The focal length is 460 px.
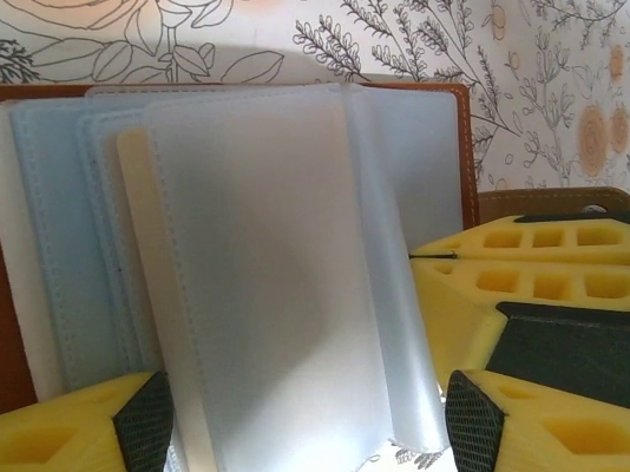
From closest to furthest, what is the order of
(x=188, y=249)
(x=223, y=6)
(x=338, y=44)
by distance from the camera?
(x=188, y=249) < (x=223, y=6) < (x=338, y=44)

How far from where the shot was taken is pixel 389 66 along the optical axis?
14.6 centimetres

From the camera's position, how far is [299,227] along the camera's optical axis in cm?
10.4

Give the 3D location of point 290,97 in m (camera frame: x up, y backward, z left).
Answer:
(0.031, -0.101, 0.005)

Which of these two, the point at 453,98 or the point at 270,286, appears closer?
the point at 270,286

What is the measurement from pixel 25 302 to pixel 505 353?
102 millimetres

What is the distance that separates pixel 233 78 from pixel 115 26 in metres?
0.029

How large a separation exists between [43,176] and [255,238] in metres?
0.041

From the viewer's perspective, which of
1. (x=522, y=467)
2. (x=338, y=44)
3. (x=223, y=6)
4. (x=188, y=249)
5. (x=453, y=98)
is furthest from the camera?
(x=453, y=98)

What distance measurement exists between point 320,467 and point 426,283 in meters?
0.054

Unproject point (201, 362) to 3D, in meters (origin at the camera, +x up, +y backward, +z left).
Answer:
(-0.025, -0.091, 0.023)

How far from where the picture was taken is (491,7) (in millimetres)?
181

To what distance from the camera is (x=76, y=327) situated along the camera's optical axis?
86 millimetres

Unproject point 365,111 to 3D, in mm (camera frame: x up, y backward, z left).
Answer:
(31, -114, -12)

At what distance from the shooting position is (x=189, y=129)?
8.5 centimetres

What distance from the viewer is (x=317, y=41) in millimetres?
127

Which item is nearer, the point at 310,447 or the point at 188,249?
the point at 188,249

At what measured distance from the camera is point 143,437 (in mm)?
80

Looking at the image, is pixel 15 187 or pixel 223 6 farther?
pixel 223 6

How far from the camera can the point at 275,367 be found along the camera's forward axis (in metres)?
0.102

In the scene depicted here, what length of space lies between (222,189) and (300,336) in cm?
3.9

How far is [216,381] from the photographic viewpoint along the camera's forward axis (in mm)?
94

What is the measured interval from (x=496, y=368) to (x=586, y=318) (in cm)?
2.4
